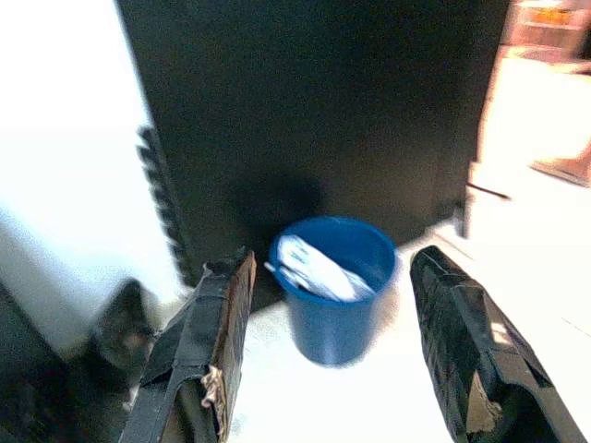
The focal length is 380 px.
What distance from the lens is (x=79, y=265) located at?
889mm

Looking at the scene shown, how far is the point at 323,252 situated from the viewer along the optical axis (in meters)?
1.014

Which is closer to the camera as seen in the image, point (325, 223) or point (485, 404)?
point (485, 404)

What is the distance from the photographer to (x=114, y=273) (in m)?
0.942

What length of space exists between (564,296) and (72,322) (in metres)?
1.311

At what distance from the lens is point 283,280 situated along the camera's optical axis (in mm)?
847

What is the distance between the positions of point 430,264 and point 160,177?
0.762 metres

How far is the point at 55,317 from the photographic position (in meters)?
0.920

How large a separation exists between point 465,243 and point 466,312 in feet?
4.160

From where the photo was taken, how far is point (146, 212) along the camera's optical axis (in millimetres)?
902

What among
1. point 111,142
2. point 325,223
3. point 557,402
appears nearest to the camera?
point 557,402

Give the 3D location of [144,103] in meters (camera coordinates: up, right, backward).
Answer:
(0.210, -0.278, -0.685)

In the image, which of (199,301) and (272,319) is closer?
(199,301)

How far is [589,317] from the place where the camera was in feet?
3.171

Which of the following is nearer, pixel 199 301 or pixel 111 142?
pixel 199 301

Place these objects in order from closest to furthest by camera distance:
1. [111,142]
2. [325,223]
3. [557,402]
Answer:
1. [557,402]
2. [111,142]
3. [325,223]

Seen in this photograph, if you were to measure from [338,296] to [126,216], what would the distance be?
1.749 feet

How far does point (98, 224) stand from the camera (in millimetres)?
861

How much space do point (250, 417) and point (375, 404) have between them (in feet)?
0.911

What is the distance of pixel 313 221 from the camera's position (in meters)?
0.990

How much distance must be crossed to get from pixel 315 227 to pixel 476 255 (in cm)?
56.1

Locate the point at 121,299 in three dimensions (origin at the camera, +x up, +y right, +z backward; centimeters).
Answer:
(-19.2, -40.9, -87.6)

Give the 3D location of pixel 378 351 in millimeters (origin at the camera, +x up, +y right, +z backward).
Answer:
(-332, 206, -932)
